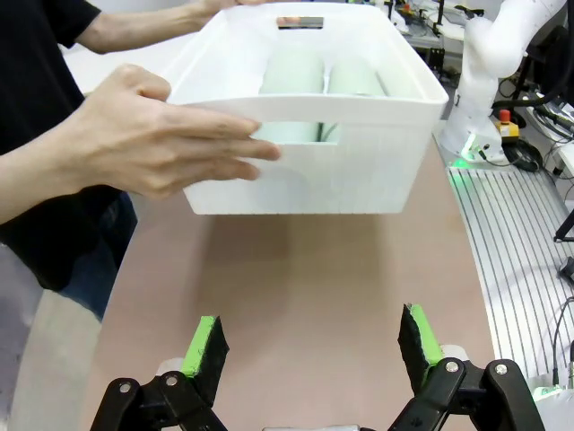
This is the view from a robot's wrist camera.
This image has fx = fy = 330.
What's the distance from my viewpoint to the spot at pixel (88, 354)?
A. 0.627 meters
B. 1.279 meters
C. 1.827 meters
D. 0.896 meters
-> B. 1.279 meters
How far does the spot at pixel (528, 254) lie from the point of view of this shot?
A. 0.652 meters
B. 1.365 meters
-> A. 0.652 meters
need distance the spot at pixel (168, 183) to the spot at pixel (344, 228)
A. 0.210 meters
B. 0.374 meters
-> B. 0.374 meters
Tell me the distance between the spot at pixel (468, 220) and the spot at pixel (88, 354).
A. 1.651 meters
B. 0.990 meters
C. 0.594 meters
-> A. 1.651 meters
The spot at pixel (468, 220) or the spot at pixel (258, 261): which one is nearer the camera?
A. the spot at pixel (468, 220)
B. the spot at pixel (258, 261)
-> B. the spot at pixel (258, 261)
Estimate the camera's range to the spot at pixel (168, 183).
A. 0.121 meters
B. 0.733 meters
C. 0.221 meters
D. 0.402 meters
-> C. 0.221 meters
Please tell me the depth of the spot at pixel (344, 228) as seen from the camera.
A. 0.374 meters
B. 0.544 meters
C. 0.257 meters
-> B. 0.544 meters
